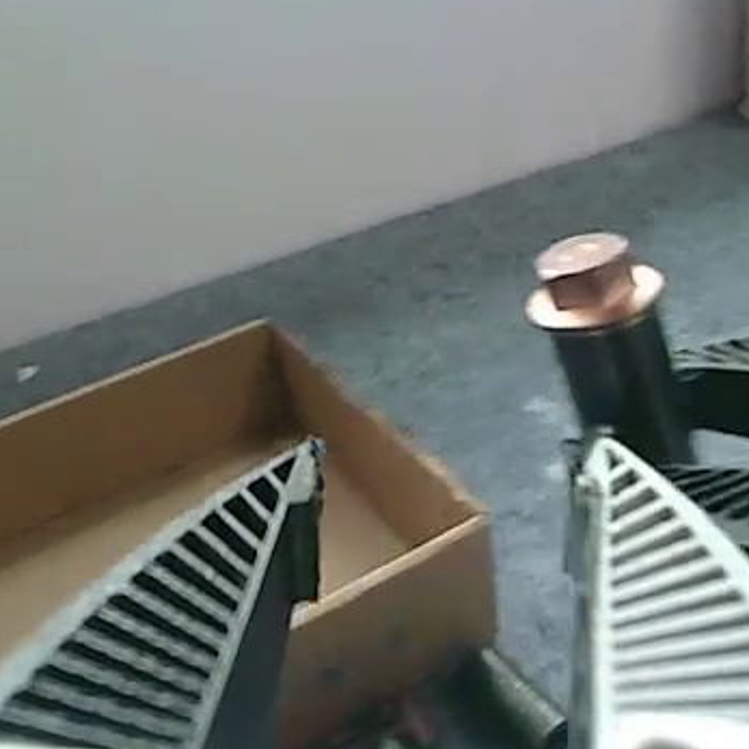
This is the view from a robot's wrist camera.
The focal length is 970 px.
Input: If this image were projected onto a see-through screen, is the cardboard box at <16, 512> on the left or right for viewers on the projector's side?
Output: Left.
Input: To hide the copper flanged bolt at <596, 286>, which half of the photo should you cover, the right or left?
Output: Right.
